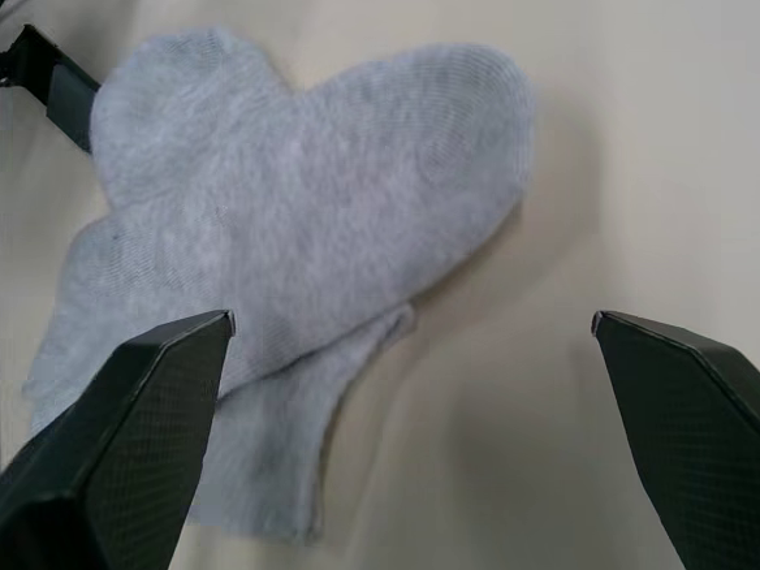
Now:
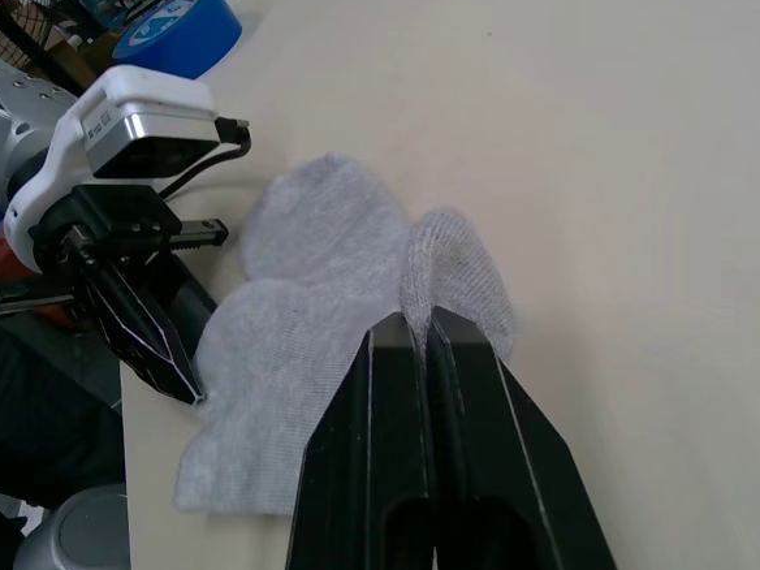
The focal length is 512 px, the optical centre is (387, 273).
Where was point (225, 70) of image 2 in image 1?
out of view
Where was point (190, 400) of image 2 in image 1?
moved
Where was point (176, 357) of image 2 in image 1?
moved
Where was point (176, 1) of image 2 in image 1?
out of view
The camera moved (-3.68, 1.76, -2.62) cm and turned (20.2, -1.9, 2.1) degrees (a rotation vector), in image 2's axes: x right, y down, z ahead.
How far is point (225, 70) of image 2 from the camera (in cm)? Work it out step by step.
Match in image 1: out of view, so can't triangulate
Depth by eye ≈ 46.2 cm
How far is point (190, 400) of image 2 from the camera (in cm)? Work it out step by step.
Match in image 1: it moved, so can't triangulate
Depth by eye ≈ 19.1 cm
